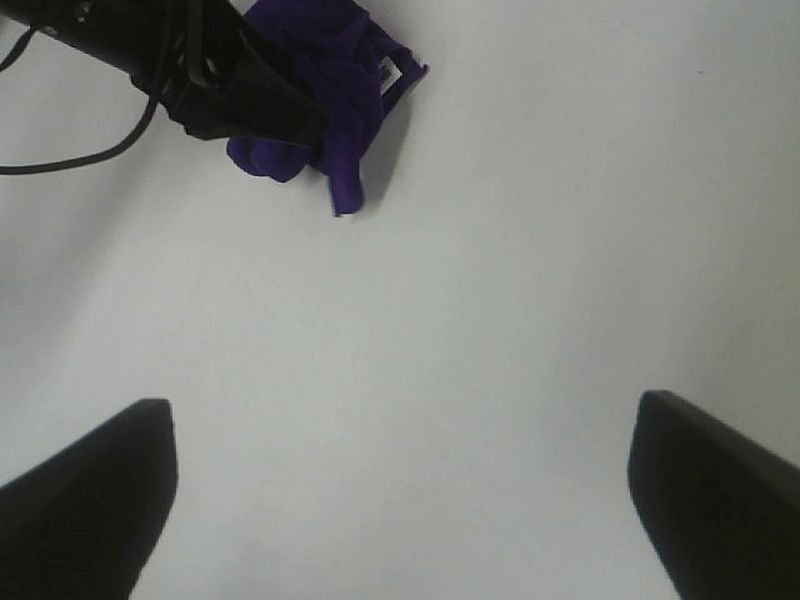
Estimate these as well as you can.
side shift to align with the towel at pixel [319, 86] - 0.047 m left
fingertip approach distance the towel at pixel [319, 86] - 0.340 m
